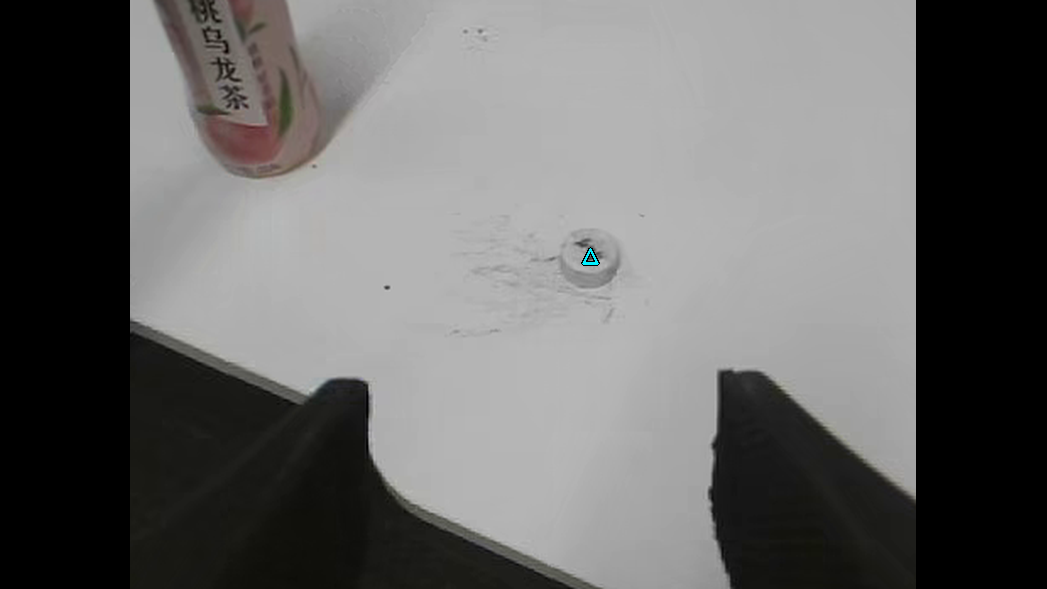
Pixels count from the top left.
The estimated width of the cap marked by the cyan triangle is 30 millimeters.
